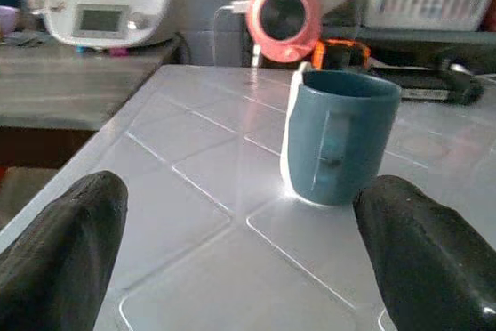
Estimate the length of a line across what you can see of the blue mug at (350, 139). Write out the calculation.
Physical span ≈ 7.2 cm
Edges: (285, 130), (386, 145)
Span in the image = √((386 − 285)² + (145 − 130)²) = 102 px
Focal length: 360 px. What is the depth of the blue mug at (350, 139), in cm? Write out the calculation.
Depth = focal length × physical span / span in the image = 360 × 7.2 / 102 = 25.4 cm
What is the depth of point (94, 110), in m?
0.472
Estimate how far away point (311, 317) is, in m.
0.190
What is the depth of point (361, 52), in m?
0.616
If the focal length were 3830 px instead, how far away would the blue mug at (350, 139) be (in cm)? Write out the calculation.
Depth = focal length × physical span / span in the image = 3830 × 7.2 / 102 = 270.4 cm
